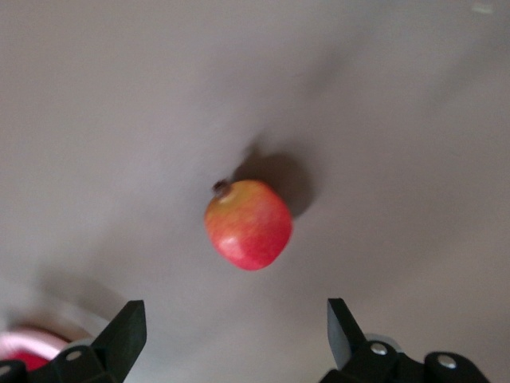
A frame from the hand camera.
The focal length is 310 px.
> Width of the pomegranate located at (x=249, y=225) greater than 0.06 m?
yes
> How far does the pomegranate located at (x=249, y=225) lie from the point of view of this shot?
0.236 m
